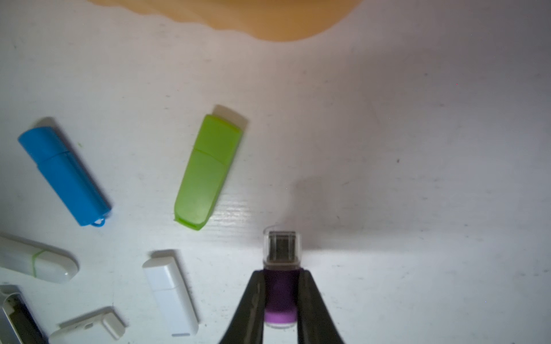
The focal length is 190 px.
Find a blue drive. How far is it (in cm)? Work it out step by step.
Pixel: (58, 165)
Endpoints: (52, 187), (80, 166)
Apparent size = √((80 - 52)² + (187 - 166)²) = 35 px
Actual size ≈ 1.7 cm
Distance = focal length × actual size / apparent size = 190 × 1.7 / 35 = 9.2 cm
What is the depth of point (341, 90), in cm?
8.8
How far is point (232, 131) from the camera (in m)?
0.090
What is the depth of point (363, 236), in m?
0.109
